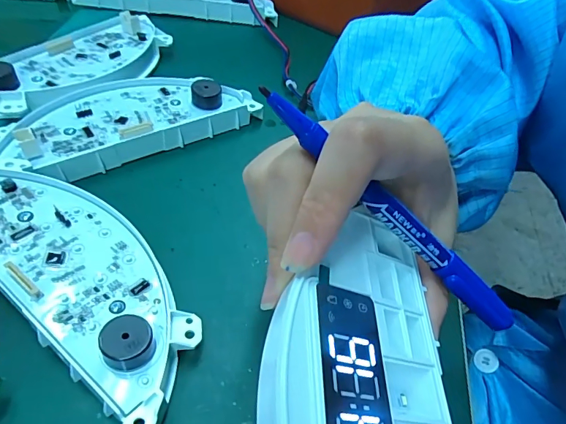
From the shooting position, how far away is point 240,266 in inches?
9.36

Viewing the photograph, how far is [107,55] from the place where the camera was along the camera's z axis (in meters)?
0.348

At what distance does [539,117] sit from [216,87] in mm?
229

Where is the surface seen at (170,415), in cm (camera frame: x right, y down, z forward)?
(-4.9, 8.9, 17.7)

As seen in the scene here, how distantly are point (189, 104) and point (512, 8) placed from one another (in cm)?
23.6

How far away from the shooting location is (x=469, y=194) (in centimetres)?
22.8

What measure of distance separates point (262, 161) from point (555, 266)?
0.568m

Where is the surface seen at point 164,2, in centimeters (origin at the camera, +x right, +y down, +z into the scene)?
(-11.0, -19.4, 42.9)

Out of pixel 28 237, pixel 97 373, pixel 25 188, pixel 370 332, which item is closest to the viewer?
pixel 370 332

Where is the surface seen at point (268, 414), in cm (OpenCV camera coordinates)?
(-0.4, 5.3, 10.5)

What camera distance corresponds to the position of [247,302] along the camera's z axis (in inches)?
8.65

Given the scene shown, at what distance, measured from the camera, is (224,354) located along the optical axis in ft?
0.654

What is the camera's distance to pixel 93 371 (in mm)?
176

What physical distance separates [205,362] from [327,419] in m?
0.106

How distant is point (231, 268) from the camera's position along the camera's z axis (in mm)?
237

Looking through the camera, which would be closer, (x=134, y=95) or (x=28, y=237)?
(x=28, y=237)

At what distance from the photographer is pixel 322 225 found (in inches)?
5.00

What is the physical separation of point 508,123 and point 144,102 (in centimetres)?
23.5

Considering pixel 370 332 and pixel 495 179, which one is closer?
pixel 370 332

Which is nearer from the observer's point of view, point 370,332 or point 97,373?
point 370,332

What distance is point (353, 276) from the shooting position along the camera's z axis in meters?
0.141

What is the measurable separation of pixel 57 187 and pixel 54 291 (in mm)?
67

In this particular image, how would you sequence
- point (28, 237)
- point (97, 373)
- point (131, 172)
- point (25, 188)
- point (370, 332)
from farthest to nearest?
point (131, 172) → point (25, 188) → point (28, 237) → point (97, 373) → point (370, 332)
